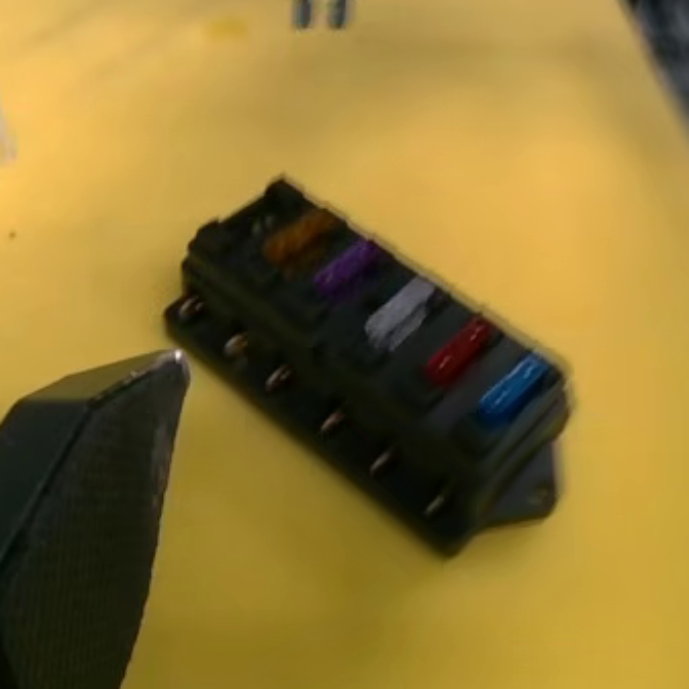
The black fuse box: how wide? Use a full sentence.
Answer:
The breadth of the black fuse box is about 4.6 cm.
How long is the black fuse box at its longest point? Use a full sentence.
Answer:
The actual length of the black fuse box is close to 10.2 cm.
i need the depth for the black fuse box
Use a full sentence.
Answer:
The camera is separated from the black fuse box by 16.4 cm.
